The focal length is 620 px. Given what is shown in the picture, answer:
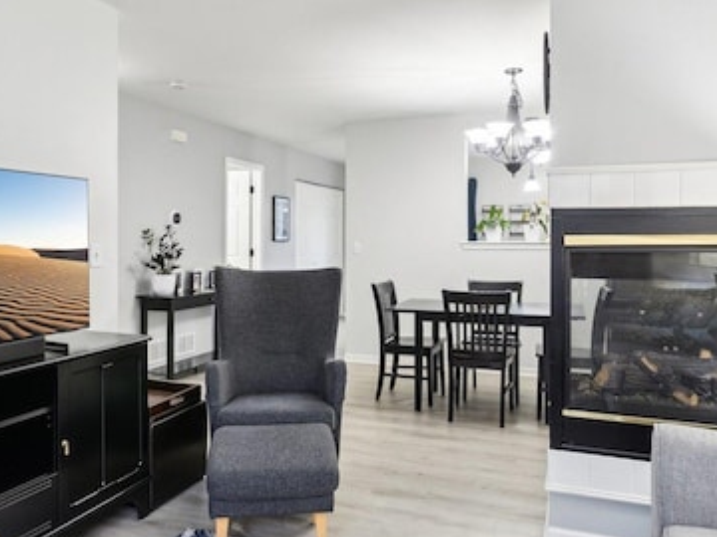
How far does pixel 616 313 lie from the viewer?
8.28 feet

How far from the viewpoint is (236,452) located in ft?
7.74

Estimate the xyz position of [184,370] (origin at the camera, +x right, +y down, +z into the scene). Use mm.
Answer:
(-1591, 927, 5599)

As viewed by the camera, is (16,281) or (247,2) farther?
(247,2)

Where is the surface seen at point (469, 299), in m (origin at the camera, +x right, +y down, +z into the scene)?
(0.73, 0.20, 4.15)

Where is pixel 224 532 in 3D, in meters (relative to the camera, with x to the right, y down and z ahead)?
(-0.51, 0.98, 2.33)

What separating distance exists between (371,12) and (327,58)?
33.7 inches

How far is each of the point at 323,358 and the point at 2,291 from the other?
57.1 inches

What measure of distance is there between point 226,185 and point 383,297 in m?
2.64

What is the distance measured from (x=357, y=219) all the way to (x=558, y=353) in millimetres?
3808

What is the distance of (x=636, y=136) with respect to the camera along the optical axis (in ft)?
8.19

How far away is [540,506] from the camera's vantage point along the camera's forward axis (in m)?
2.87

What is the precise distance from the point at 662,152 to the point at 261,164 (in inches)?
216

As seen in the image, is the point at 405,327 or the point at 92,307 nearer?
the point at 92,307

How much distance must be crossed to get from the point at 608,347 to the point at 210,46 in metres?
2.94

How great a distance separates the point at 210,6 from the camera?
10.6 ft

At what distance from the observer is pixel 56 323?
250 centimetres

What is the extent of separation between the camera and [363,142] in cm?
618

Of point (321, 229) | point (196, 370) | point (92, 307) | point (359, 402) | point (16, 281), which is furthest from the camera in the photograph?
point (321, 229)

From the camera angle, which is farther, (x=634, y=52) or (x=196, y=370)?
(x=196, y=370)

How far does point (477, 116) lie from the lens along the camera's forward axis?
5.81 m

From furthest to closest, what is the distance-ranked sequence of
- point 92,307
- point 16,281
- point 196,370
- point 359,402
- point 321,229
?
point 321,229 > point 196,370 > point 359,402 > point 92,307 > point 16,281

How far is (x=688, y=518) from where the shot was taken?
1692 mm
